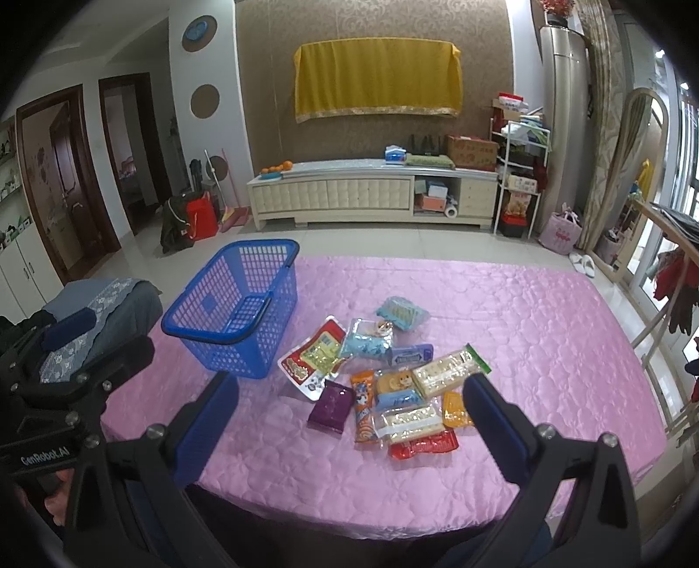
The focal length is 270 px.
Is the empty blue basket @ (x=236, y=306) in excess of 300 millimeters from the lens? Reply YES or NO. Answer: YES.
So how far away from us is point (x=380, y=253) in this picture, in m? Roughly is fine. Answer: Around 1.45 meters.
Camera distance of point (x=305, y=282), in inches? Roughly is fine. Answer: Around 23 inches.
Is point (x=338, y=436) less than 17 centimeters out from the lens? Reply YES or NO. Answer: NO.
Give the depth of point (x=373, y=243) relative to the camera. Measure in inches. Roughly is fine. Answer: Around 61 inches.
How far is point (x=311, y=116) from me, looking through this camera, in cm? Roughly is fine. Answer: Around 149 centimeters.
